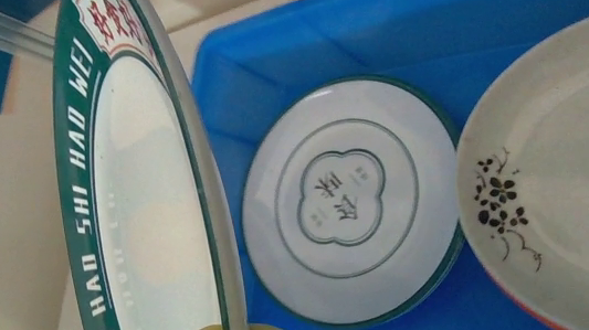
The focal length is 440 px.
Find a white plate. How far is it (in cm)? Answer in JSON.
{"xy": [353, 232], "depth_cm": 30.5}
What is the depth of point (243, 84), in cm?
36.5
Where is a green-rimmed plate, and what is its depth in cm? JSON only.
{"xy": [151, 245], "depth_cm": 17.0}
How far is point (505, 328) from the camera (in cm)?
24.0
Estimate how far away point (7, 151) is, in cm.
67.2
